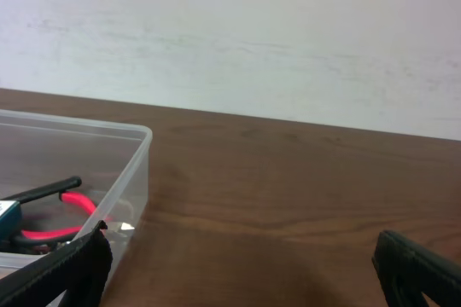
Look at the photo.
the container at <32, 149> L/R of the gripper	left
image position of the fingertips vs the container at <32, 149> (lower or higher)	lower
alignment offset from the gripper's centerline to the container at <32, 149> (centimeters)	left: 25.2, down: 6.4
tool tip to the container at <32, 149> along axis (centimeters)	23.0
